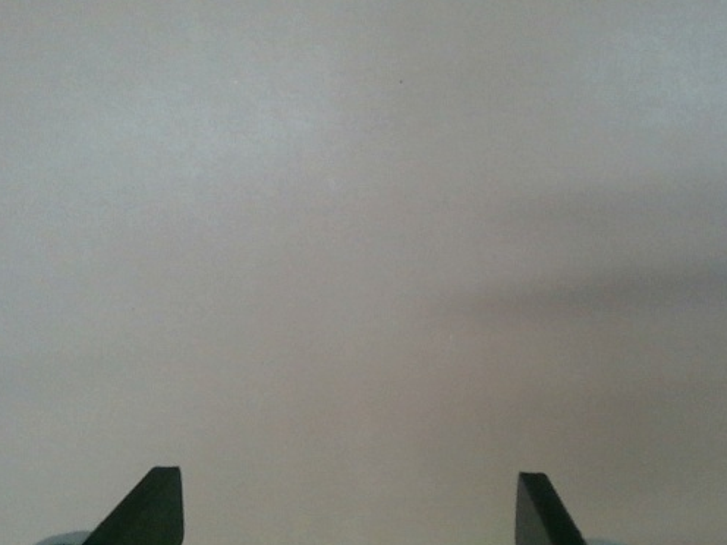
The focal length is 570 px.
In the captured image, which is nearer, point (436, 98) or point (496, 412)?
point (436, 98)

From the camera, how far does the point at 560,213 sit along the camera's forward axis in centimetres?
58.6

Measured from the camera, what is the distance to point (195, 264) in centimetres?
62.3

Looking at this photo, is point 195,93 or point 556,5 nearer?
point 556,5

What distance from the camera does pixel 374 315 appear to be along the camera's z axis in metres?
0.62

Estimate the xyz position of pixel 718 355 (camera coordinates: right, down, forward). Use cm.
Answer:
(39.1, 9.1, 60.4)

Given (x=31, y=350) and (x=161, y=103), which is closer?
(x=161, y=103)

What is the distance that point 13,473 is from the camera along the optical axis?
0.69m

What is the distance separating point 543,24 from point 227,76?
316mm

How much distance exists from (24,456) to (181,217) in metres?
0.36

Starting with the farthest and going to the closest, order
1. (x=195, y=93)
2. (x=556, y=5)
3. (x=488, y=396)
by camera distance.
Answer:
(x=488, y=396)
(x=195, y=93)
(x=556, y=5)

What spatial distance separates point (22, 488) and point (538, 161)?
71.2 centimetres

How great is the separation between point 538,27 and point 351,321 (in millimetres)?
354

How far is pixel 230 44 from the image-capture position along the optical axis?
1.893ft

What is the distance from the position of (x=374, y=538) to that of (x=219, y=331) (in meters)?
0.31

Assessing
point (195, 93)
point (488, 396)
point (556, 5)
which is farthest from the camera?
point (488, 396)

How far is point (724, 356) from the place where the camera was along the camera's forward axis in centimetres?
60.4

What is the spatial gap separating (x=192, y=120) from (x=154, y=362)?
0.27m

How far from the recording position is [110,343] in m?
0.65

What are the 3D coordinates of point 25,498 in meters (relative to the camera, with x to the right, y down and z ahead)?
(-0.413, 0.277, 0.696)

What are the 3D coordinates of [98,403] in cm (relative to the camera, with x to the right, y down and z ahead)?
(-30.7, 15.3, 66.4)

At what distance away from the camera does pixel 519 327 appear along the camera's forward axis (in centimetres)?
61.3

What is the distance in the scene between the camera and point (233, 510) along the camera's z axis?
2.231ft
